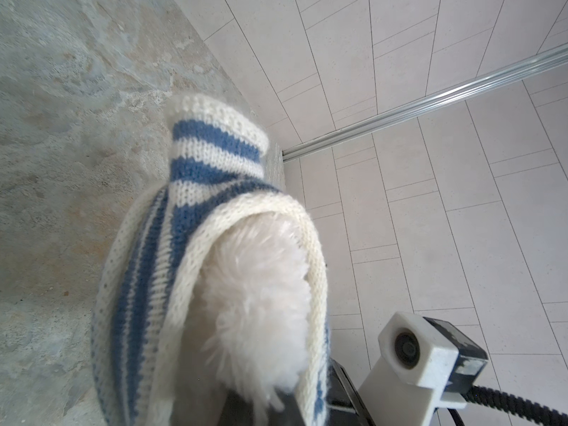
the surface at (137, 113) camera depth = 12 inches
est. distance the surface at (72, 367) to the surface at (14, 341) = 2 inches
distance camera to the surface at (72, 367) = 7 inches
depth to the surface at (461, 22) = 24 inches
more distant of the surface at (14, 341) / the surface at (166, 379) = The surface at (14, 341)
